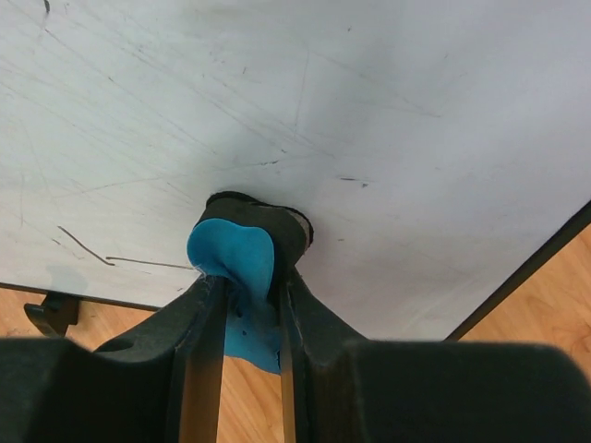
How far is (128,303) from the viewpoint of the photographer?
0.227 metres

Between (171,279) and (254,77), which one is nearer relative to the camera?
(254,77)

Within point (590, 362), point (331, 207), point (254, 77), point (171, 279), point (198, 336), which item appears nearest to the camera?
point (198, 336)

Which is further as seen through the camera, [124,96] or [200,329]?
[124,96]

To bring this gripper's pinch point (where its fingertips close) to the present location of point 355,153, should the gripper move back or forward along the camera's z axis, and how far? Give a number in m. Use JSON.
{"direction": "back", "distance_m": 0.026}

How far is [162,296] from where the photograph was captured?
0.214 m

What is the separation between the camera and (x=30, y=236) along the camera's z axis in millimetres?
177

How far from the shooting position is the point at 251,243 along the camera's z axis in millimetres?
115

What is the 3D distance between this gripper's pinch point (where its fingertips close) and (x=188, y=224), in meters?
0.034

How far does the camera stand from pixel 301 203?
0.468ft

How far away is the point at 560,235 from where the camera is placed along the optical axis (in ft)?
0.462

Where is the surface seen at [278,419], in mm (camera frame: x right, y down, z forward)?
(-2, 27, 54)

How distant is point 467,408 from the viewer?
3.2 centimetres

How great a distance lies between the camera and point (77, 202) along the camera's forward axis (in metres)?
0.154

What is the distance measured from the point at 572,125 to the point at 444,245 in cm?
5.9

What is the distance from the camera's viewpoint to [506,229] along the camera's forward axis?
143 millimetres

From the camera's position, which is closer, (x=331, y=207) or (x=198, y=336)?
(x=198, y=336)

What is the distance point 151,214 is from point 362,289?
0.099 metres

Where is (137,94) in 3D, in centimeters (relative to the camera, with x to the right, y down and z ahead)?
(-4.7, -3.8, 11.4)

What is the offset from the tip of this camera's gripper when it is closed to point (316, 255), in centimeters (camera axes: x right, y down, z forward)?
(2.4, -0.5, 1.8)

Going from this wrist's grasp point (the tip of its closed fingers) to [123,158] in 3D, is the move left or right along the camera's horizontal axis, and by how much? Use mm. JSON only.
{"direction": "left", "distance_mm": 44}

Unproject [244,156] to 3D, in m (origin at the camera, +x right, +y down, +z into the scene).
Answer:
(-0.017, -0.021, 0.128)

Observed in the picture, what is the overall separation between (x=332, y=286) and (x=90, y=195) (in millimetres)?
111

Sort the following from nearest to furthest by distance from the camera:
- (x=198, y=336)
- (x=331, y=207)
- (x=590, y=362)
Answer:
(x=198, y=336) → (x=331, y=207) → (x=590, y=362)

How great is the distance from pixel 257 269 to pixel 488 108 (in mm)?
77

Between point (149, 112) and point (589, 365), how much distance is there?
11.71 inches

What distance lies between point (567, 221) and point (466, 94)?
6.5 cm
